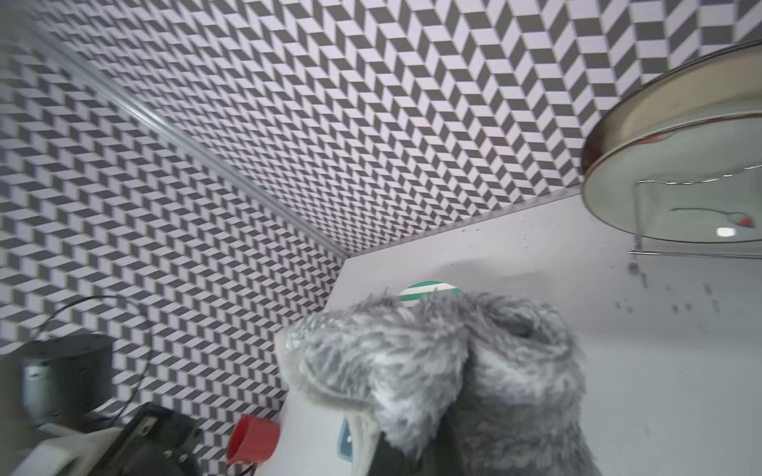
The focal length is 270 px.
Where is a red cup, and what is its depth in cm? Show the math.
Position in the image: (252, 443)
Edge pixels: (230, 437), (275, 448)
Apparent size = sqrt((275 - 230)^2 + (448 - 437)^2) = 46 px
True size: about 10.8 cm
Depth = focal length * true size / apparent size = 270 * 10.8 / 46 = 63.4 cm
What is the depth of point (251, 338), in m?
0.768
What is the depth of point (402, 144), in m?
0.496
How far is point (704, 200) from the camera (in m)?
0.229
